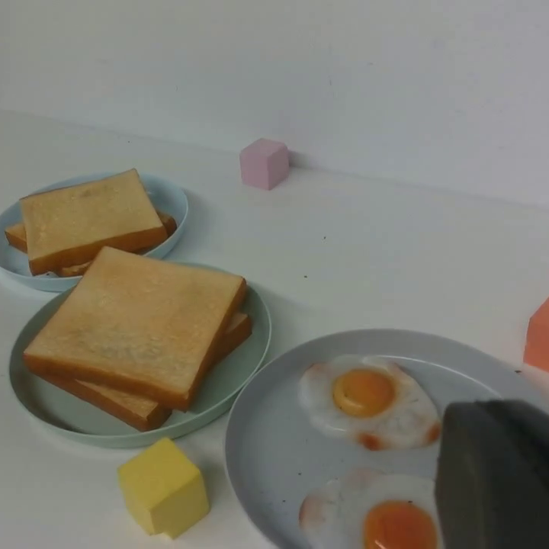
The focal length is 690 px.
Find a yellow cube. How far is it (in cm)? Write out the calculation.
Pixel: (159, 479)
Endpoints: (130, 513), (197, 469)
Size in pixels = √((197 − 130)² + (513 − 469)²) = 80 px
Physical size ≈ 4.6 cm
Distance from the camera = focal length × physical size ÷ size in pixels = 690 × 4.6 ÷ 80 = 39.7 cm
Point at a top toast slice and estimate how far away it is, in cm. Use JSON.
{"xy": [133, 330], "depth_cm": 46.2}
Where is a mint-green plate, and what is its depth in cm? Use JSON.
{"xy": [88, 425], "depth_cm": 45.2}
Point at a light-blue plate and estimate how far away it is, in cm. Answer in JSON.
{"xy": [170, 200], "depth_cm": 66.5}
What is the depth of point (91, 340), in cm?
46.0
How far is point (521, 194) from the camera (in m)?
0.590
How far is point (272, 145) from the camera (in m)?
0.669
